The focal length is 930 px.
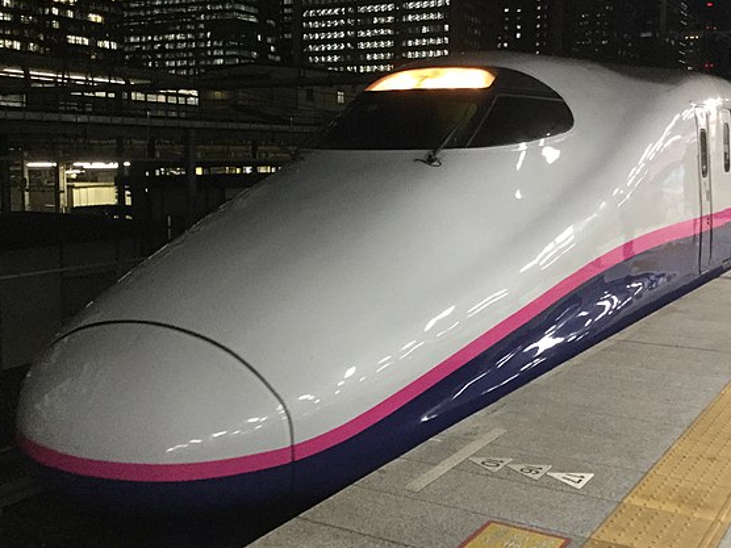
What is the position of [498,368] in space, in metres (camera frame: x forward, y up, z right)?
(5.43, -0.55, 0.77)

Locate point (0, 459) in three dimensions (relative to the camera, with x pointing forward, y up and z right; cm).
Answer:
(758, -151, -298)

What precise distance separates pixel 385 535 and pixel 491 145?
9.92 ft

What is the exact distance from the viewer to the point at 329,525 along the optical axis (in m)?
3.99

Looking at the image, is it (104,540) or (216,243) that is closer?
(216,243)

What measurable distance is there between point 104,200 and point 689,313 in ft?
105

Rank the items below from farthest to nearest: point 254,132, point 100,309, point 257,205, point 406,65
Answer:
1. point 254,132
2. point 406,65
3. point 257,205
4. point 100,309

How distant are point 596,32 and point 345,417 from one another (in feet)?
107

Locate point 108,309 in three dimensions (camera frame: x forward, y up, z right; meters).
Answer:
(4.97, -0.19, -1.38)

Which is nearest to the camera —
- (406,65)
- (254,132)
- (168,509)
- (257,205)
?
(168,509)

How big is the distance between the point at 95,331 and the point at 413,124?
8.85 feet

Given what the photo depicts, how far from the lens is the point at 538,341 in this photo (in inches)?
226

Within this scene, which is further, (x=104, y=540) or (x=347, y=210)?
(x=104, y=540)

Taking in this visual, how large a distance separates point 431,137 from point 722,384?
249cm

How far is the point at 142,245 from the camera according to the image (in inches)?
582

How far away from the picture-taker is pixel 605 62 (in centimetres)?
805

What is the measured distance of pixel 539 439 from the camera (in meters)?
5.03

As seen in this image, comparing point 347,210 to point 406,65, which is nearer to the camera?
point 347,210

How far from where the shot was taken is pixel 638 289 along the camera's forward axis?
7123 mm

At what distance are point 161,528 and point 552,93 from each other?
4.03 m

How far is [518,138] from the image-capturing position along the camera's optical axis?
6.23m

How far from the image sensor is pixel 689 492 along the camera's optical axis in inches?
171

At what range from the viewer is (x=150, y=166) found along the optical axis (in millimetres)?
32943
